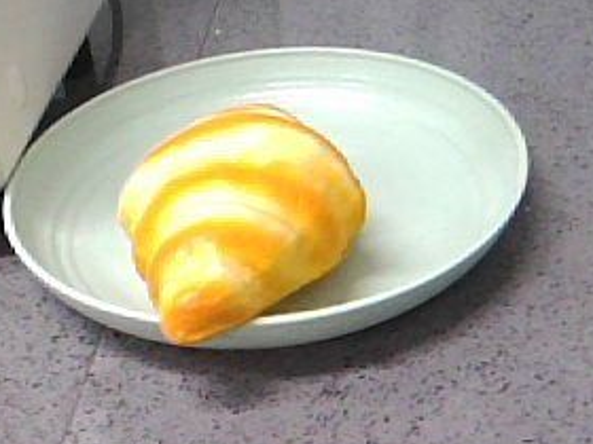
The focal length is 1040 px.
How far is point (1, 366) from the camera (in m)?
0.361
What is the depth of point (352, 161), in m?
0.433
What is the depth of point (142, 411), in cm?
33.4
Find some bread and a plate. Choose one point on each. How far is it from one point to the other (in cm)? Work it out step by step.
Bread: pixel (242, 206), depth ≈ 31.8 cm
Plate: pixel (430, 142), depth ≈ 42.6 cm
Gap in the image plane ≈ 8.5 cm
Depth gap = 42.6 − 31.8 = 10.8 cm
Straight-line distance = √(gap in the image plane² + depth gap²) = √(8.5² + 10.8²) = 13.7 cm
